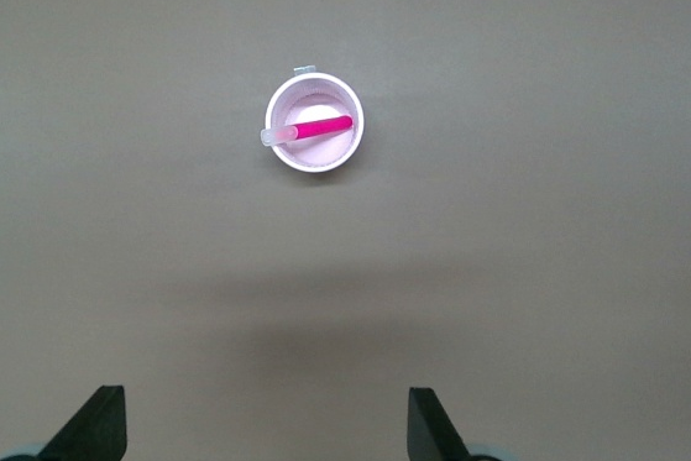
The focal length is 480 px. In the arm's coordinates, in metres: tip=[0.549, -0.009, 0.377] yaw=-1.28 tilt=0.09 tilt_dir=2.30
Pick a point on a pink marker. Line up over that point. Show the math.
Pink marker: at (283, 134)
Spot straight below the gripper: (316, 230)
Error right in the picture ≈ -0.024 m
Error up in the picture ≈ 0.103 m
Picture right, in the arm's axes = (cos(yaw), sin(yaw)) = (cos(-1.28), sin(-1.28)) = (0.287, -0.958)
Picture up, in the arm's axes = (-sin(yaw), cos(yaw)) = (0.958, 0.287)
Move = error right × picture right + error up × picture up = -0.024 × (0.287, -0.958) + 0.103 × (0.958, 0.287) = (0.092, 0.053) m
New position = tip + move = (0.549, -0.009) + (0.092, 0.053) = (0.641, 0.044) m
Distance to move = √(0.092² + 0.053²) = 0.106 m
Lined up before moving (within 0.02 m)? 0.106 ≥ 0.02, so no
